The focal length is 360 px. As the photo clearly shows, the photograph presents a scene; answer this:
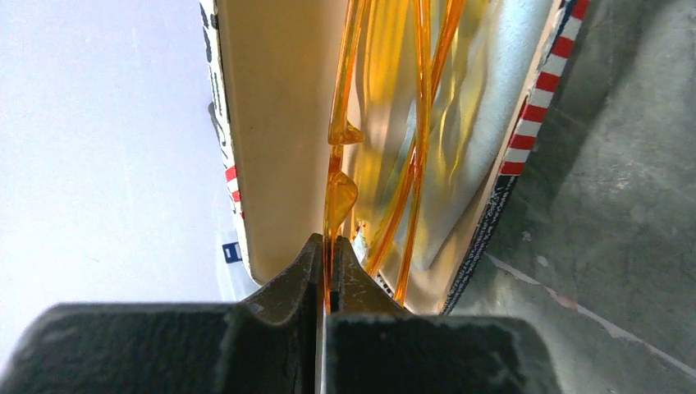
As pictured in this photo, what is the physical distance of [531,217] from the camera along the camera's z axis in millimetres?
115

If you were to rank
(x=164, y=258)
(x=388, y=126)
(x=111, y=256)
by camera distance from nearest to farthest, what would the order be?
(x=388, y=126) → (x=111, y=256) → (x=164, y=258)

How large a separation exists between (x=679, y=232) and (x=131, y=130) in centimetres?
55.9

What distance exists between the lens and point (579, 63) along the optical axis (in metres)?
0.095

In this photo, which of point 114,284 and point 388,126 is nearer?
point 388,126

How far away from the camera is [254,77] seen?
10.3 centimetres

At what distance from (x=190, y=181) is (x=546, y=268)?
53.4 centimetres

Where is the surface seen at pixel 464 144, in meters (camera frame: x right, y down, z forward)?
(0.041, -0.019, 0.122)

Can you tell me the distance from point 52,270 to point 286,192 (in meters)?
0.539

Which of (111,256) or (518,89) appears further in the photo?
(111,256)

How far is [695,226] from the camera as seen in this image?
0.079 metres

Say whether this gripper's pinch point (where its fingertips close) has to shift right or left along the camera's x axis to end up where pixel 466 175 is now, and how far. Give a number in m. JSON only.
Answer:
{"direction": "right", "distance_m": 0.048}

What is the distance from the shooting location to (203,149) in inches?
21.31

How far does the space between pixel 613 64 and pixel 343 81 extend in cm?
7.5

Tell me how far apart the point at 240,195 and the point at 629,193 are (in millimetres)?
114

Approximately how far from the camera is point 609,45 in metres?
0.088

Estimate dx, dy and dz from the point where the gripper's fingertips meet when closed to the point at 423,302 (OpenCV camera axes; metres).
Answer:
(0.040, 0.028, 0.005)

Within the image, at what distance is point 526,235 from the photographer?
11.7 cm

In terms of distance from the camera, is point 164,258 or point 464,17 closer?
point 464,17

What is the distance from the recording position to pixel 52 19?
407mm

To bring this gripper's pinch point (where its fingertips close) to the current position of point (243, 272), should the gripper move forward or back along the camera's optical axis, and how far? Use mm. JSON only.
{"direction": "forward", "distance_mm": 295}

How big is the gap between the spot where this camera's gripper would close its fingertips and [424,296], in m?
0.047

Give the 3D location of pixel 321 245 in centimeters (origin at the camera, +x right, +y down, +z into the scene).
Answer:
(-0.9, 1.6, 12.5)

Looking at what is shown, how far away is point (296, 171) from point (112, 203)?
0.486 metres

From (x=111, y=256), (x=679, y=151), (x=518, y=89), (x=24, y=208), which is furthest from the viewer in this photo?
(x=111, y=256)

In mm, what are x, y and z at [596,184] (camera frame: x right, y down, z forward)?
(68, -4, 96)

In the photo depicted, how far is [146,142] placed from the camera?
1.635 feet
